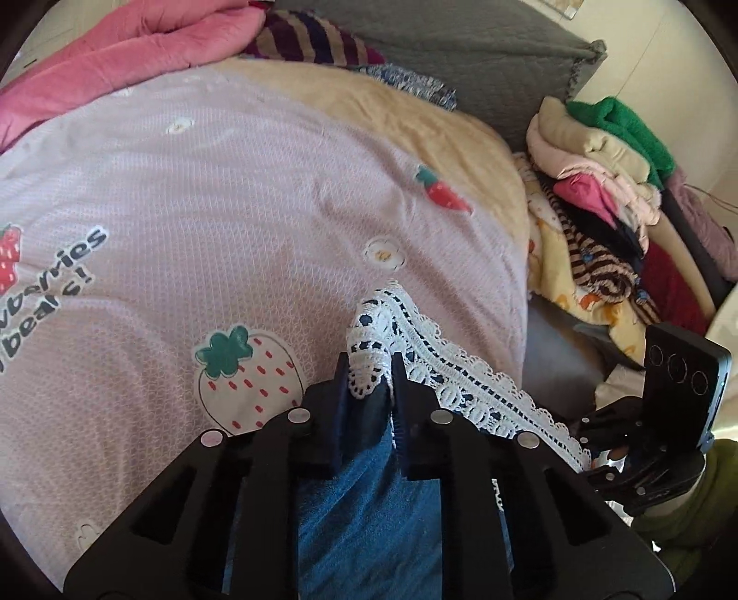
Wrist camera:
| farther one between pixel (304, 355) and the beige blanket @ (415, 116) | the beige blanket @ (415, 116) |
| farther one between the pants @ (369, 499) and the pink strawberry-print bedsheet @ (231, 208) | the pink strawberry-print bedsheet |
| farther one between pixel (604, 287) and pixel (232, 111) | pixel (604, 287) |
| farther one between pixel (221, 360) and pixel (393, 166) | pixel (393, 166) |
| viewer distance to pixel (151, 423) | 9.9 centimetres |
